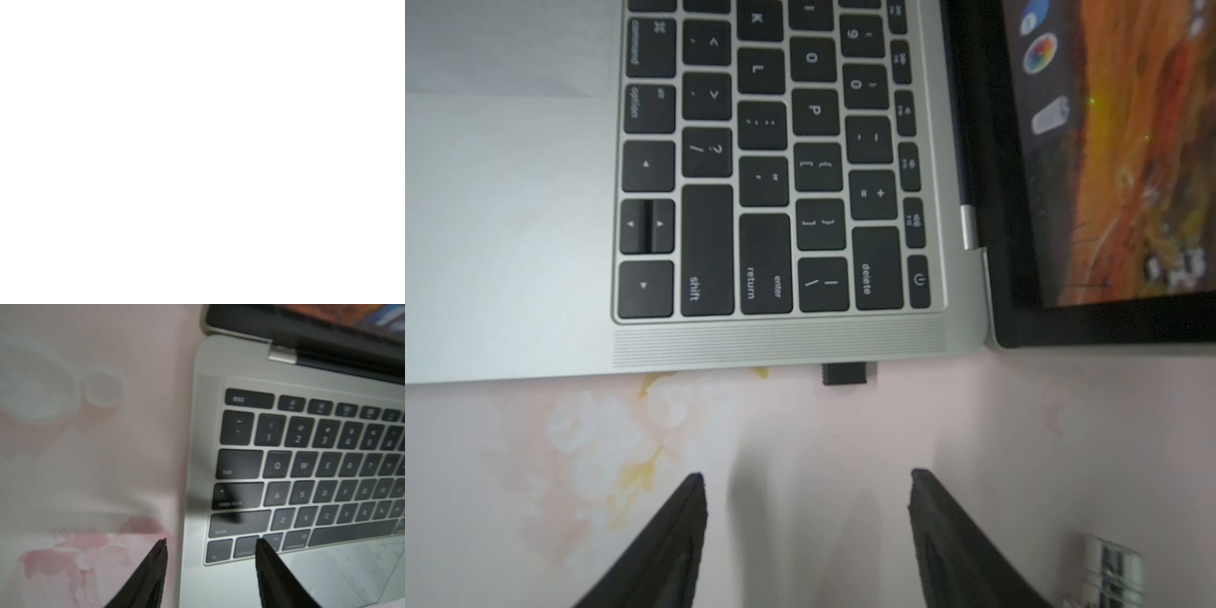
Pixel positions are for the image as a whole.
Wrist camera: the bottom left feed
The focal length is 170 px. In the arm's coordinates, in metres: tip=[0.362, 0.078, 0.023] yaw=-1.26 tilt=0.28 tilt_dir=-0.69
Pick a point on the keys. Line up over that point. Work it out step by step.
Keys: pixel (349, 465)
Spot straight below the gripper: (209, 541)
Offset right in the image ≈ 0.091 m
Offset up in the image ≈ 0.036 m
Image right, in the arm's axes = (cos(yaw), sin(yaw)) = (cos(-1.26), sin(-1.26)) = (0.306, -0.952)
Image up, in the arm's axes = (-sin(yaw), cos(yaw)) = (0.952, 0.306)
Move = offset right · image right + offset up · image up = 0.091 · (0.306, -0.952) + 0.036 · (0.952, 0.306) = (0.062, -0.076) m
Target = tip + move = (0.362, 0.078) + (0.062, -0.076) = (0.424, 0.002) m
Distance to move = √(0.062² + (-0.076)²) = 0.098 m
Lined up before moving (within 0.02 m)? 0.098 ≥ 0.02, so no
